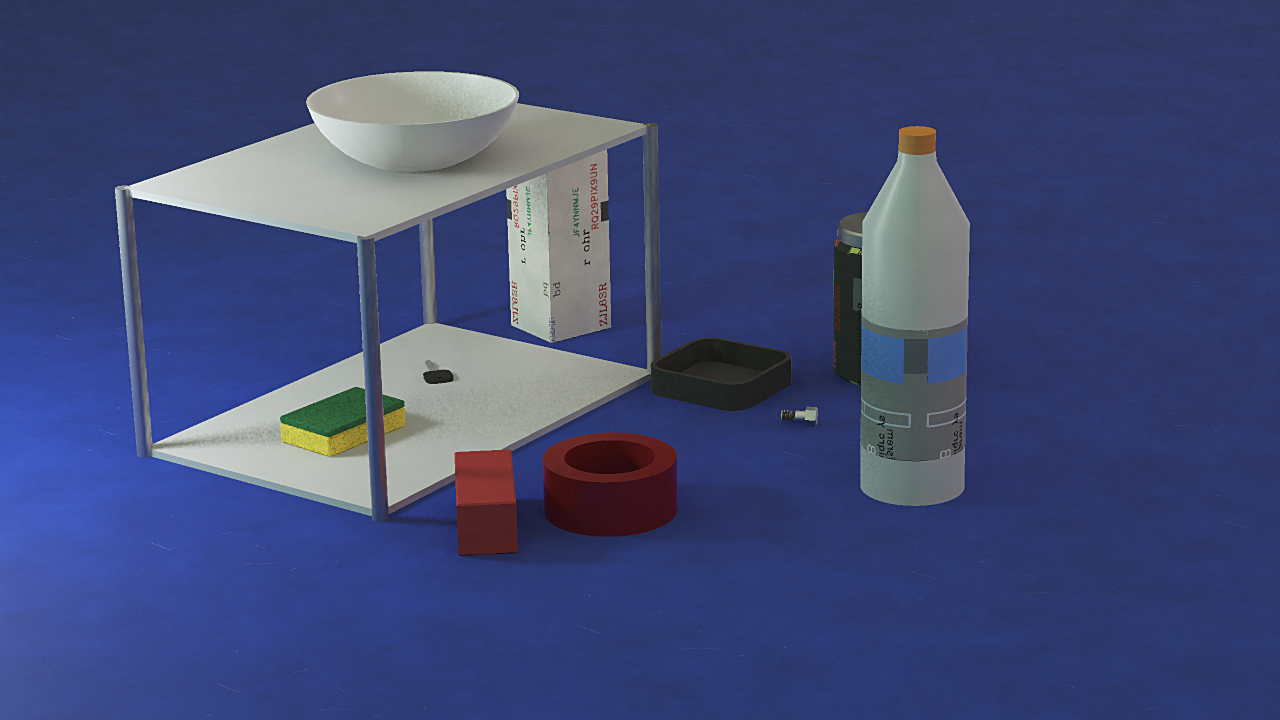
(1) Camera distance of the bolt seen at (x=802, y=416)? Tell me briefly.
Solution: Close to 2.57 meters.
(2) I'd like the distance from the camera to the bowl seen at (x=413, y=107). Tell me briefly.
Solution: Roughly 2.58 meters.
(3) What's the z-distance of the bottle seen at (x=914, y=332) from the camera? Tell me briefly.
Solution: The bottle seen at (x=914, y=332) sits about 2.34 meters away.
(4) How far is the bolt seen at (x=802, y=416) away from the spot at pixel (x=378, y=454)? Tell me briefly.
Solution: Just about 0.42 meters.
